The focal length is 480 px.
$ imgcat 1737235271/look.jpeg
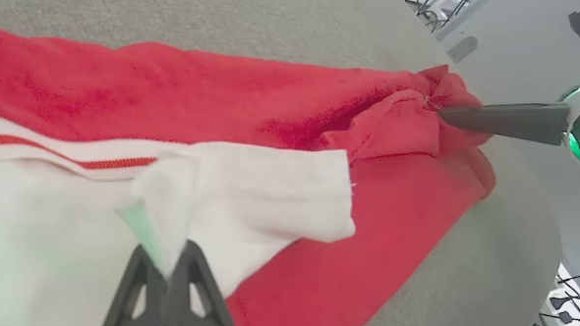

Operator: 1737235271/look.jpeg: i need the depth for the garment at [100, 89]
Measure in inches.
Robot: Its depth is about 6.5 inches.
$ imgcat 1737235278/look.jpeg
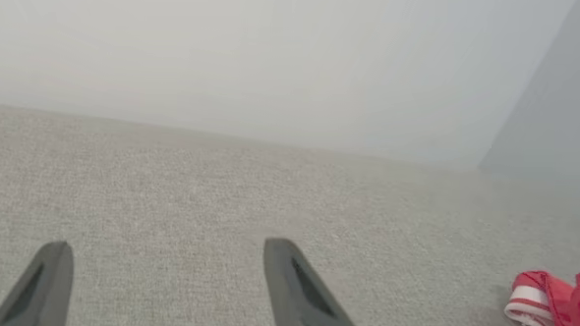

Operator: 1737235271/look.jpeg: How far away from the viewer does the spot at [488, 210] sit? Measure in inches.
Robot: It's about 18.2 inches away.
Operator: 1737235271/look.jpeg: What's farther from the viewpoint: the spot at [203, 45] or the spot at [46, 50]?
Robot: The spot at [203, 45].
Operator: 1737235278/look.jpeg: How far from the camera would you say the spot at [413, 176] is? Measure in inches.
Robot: It's about 18.9 inches away.
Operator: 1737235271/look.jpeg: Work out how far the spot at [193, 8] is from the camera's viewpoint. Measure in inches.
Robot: I'd estimate 10.6 inches.
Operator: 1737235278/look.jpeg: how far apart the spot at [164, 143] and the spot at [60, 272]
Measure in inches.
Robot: They're about 13.2 inches apart.
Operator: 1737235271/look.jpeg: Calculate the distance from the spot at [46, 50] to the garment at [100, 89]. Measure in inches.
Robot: roughly 0.9 inches
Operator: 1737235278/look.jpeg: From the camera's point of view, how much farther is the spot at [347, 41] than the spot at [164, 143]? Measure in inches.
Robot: 10.7 inches more distance.
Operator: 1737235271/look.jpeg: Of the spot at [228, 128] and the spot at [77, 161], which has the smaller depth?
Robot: The nearer one is the spot at [77, 161].
